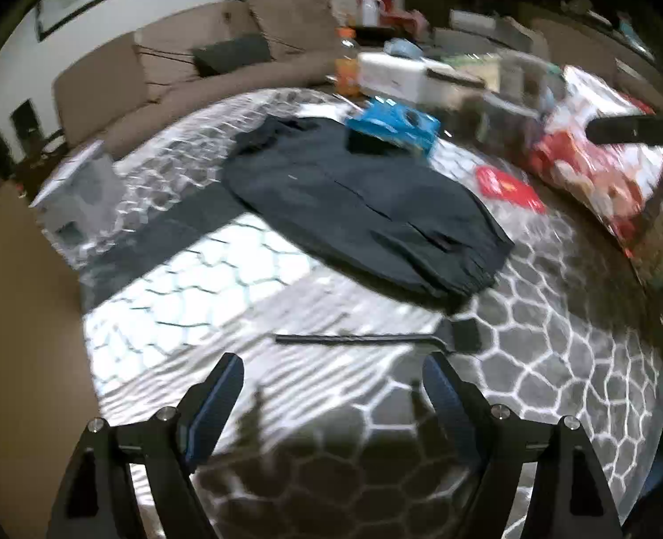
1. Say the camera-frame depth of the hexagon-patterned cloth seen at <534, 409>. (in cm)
11.7 centimetres or so.
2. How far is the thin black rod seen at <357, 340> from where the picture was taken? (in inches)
The depth is 6.3 inches.
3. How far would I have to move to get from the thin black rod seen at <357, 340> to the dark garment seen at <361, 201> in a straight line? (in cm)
Approximately 12.2 centimetres.
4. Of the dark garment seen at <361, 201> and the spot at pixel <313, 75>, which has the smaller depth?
The dark garment seen at <361, 201> is in front.
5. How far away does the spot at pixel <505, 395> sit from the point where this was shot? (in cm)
12.6 centimetres from the camera.
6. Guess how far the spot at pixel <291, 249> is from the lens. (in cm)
Depth: 21.1 centimetres.
